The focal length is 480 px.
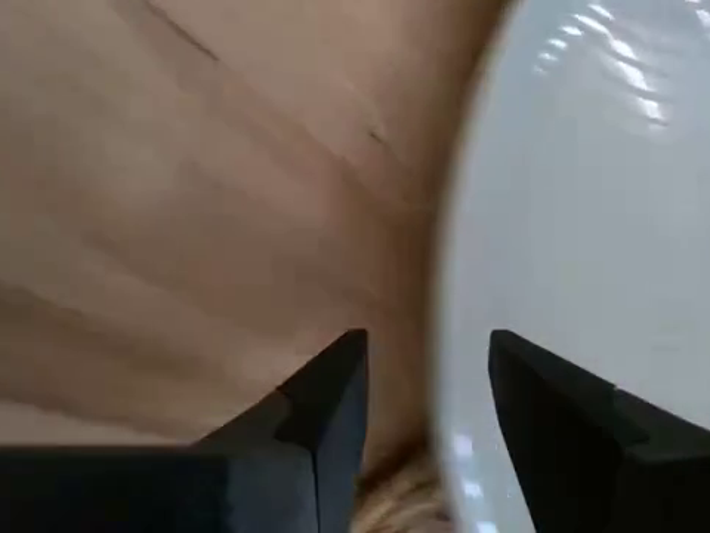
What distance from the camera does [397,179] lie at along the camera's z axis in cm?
12.5

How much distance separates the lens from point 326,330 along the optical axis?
0.404ft

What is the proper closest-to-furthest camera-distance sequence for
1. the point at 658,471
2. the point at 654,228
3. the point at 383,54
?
1. the point at 658,471
2. the point at 383,54
3. the point at 654,228

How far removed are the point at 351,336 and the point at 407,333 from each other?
0.04 meters

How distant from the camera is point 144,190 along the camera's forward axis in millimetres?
93

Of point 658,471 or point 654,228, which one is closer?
point 658,471

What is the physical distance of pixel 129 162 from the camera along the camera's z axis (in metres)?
0.09

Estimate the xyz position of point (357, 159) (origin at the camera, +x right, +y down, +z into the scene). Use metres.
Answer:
(0.001, -0.026, 0.117)

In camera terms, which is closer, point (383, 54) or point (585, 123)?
point (383, 54)

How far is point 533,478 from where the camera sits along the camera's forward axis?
0.08 meters

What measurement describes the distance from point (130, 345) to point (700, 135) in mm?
227

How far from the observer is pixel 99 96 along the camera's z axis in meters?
0.09

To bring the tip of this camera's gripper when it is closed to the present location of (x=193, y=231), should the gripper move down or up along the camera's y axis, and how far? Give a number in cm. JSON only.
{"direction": "up", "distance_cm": 2.7}

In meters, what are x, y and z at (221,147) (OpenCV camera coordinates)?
(-0.027, -0.024, 0.099)

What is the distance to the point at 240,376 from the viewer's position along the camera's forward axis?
4.43 inches

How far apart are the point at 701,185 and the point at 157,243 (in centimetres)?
22.3

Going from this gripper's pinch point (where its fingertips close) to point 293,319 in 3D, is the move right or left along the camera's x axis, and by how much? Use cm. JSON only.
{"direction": "left", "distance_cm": 3.3}

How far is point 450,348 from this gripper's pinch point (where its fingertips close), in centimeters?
3.2

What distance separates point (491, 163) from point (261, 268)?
2.88 inches

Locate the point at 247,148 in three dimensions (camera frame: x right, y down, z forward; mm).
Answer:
(-22, -24, 102)

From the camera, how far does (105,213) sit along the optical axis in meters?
0.09

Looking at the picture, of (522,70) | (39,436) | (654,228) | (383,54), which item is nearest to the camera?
(39,436)

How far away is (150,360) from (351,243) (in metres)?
0.05

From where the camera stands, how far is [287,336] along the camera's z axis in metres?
0.12

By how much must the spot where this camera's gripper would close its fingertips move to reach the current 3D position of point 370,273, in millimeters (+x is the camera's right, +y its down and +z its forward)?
(-15, -18, 19)

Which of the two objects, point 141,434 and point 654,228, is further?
point 654,228

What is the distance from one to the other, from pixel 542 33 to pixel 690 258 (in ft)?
0.44
